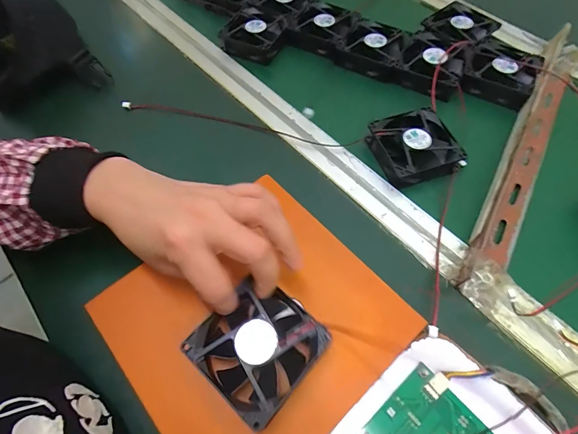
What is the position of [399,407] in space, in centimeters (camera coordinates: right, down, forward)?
(8.1, 14.0, 24.2)

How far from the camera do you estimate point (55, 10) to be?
52.1 centimetres

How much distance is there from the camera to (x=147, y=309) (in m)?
0.277

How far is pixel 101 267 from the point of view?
33.2 centimetres

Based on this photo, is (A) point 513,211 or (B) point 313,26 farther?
(B) point 313,26

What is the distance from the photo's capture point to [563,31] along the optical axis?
418mm

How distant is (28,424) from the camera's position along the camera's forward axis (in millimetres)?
185

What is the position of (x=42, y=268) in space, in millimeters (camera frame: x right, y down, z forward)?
(-240, 50, 323)

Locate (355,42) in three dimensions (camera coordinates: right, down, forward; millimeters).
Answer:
(88, -230, 438)

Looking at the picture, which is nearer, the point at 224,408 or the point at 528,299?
the point at 224,408

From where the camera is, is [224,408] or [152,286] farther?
[152,286]

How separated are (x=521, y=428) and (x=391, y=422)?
0.089 meters

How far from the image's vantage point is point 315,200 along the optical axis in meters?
0.512

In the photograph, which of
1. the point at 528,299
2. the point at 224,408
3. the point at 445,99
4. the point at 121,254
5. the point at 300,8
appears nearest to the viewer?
the point at 224,408

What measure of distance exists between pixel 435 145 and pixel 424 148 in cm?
1.2

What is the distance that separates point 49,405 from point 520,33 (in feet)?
2.142

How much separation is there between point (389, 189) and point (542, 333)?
184 mm

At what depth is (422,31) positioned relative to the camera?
0.447 metres

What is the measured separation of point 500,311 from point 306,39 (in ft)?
1.284

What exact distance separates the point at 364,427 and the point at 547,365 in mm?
162

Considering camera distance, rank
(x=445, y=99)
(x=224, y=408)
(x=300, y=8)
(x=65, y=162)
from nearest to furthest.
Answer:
(x=224, y=408), (x=65, y=162), (x=445, y=99), (x=300, y=8)

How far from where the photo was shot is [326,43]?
0.446 m

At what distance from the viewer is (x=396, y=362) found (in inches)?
10.12
